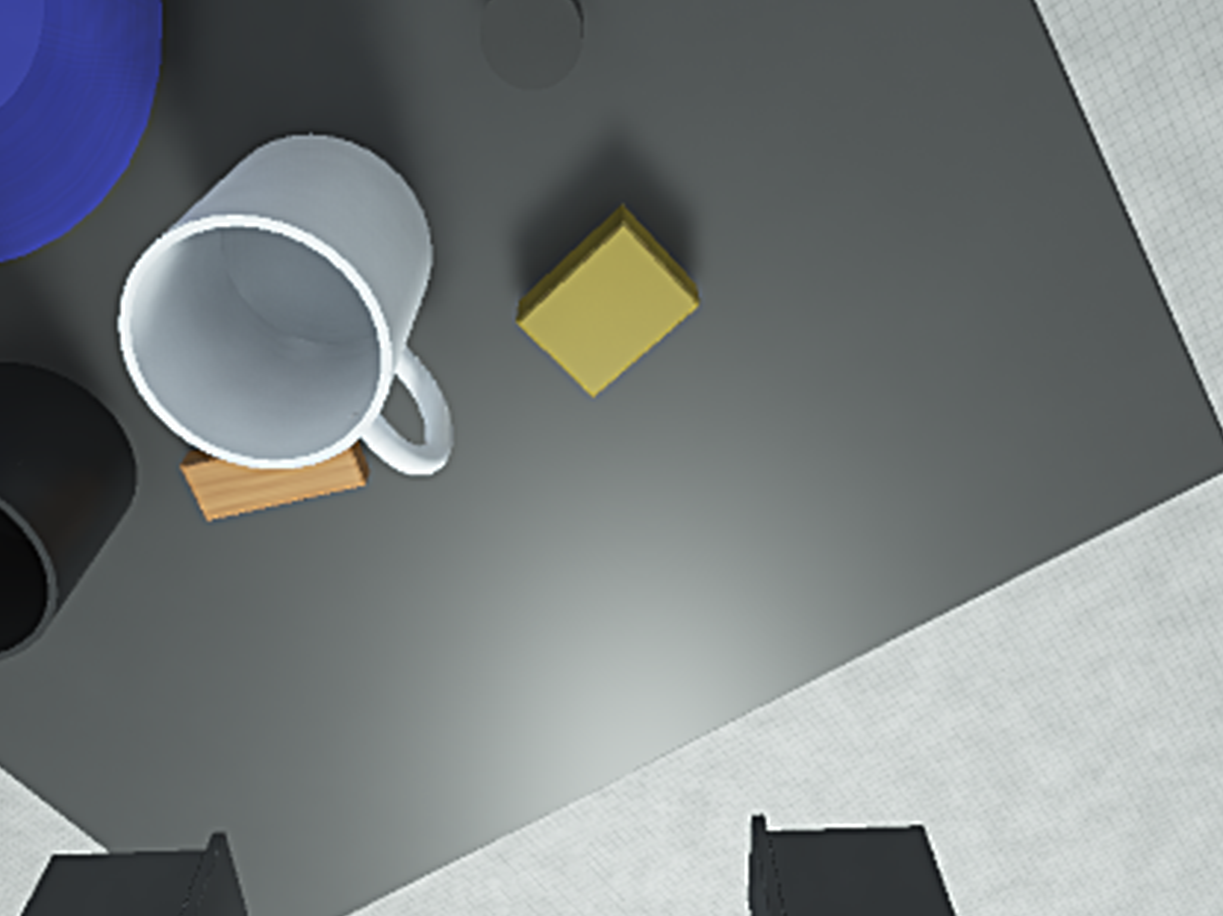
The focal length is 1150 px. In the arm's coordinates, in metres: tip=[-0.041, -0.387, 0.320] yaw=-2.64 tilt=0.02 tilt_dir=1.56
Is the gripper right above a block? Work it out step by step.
Block: pixel (608, 301)
Where the gripper would land: (569, 67)
Gap right in the picture ≈ 0.012 m
Gap up in the picture ≈ -0.077 m
Picture right, in the arm's axes = (cos(yaw), sin(yaw)) = (cos(-2.64), sin(-2.64)) = (-0.877, -0.481)
Picture up, in the arm's axes = (-sin(yaw), cos(yaw)) = (0.481, -0.877)
Move = gap right × picture right + gap up × picture up = 0.012 × (-0.877, -0.481) + (-0.077) × (0.481, -0.877) = (-0.048, 0.062) m
New position = tip + move = (-0.041, -0.387) + (-0.048, 0.062) = (-0.089, -0.325) m
Distance to move = √((-0.048)² + 0.062²) = 0.078 m
Lined up (within 0.02 m)? 0.078 ≥ 0.02, so no
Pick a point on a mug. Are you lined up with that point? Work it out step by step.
Mug: pixel (284, 316)
Where the gripper would land: (569, 67)
Gap right in the picture ≈ -0.116 m
Gap up in the picture ≈ -0.086 m
Picture right, in the arm's axes = (cos(yaw), sin(yaw)) = (cos(-2.64), sin(-2.64)) = (-0.877, -0.481)
Picture up, in the arm's axes = (-sin(yaw), cos(yaw)) = (0.481, -0.877)
Move = gap right × picture right + gap up × picture up = -0.116 × (-0.877, -0.481) + (-0.086) × (0.481, -0.877) = (0.060, 0.131) m
New position = tip + move = (-0.041, -0.387) + (0.060, 0.131) = (0.019, -0.256) m
Distance to move = √(0.060² + 0.131²) = 0.144 m
Lined up (within 0.02 m)? 0.144 ≥ 0.02, so no
